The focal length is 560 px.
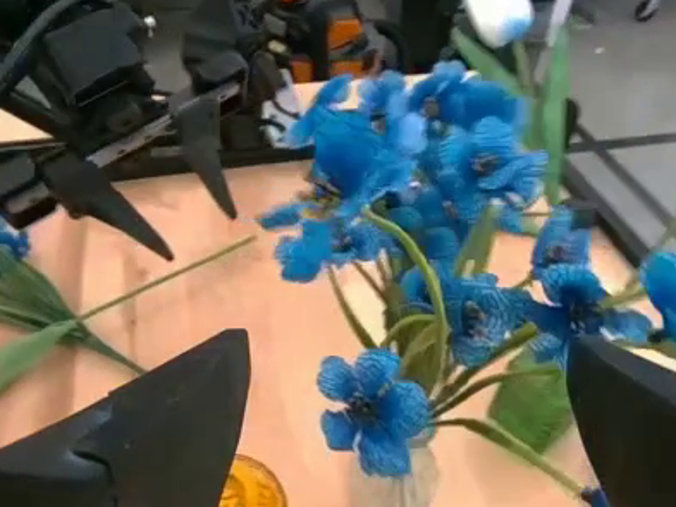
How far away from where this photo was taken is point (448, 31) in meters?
2.18

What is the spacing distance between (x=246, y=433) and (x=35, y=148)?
16.45 inches

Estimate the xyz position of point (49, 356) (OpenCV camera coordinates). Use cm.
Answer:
(-23.9, 8.6, 46.7)

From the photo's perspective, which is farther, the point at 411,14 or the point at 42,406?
the point at 411,14

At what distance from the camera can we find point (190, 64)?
0.56 metres

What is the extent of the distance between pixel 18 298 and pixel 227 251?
187 millimetres

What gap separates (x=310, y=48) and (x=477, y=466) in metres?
1.64

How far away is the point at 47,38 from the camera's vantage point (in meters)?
0.31

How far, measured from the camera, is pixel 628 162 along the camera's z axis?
2.28 meters

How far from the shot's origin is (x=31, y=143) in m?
0.65

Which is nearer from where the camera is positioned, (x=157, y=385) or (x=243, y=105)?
(x=157, y=385)

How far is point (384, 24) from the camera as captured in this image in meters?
2.21

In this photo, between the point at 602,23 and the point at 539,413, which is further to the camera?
the point at 602,23

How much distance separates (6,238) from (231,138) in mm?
255

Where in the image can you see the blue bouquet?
[410, 201]

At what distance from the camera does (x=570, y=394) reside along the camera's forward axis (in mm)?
105

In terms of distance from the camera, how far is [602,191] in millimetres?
2110

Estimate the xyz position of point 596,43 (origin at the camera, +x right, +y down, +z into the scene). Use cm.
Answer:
(146.1, -118.6, 306.2)
